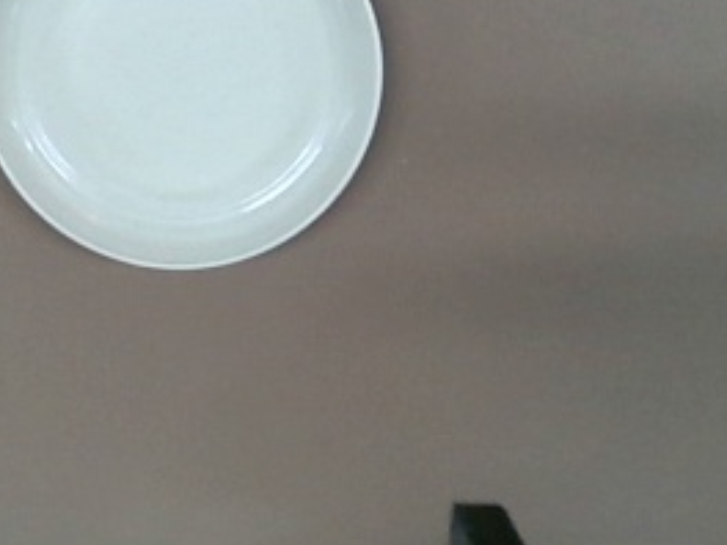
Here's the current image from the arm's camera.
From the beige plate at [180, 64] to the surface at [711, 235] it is 29.6 cm.
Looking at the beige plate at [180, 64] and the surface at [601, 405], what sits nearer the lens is the beige plate at [180, 64].
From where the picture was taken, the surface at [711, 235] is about 59.6 cm away.
